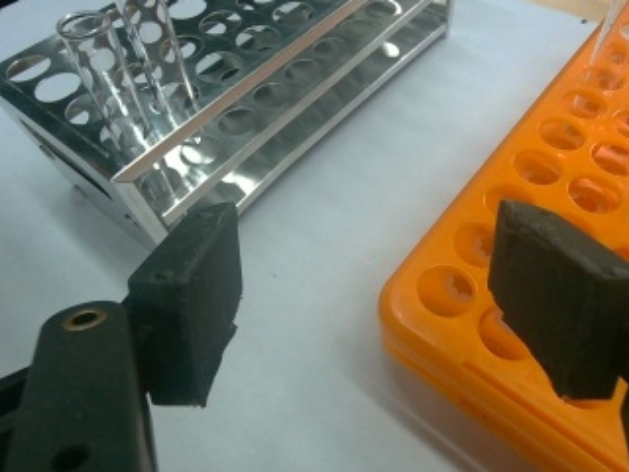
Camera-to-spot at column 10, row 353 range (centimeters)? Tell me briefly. It's roughly 19.6cm from the lens.
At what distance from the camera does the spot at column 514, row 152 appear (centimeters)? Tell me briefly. Around 16.7cm.
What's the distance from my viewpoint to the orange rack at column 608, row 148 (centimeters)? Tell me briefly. 16.5cm, roughly.
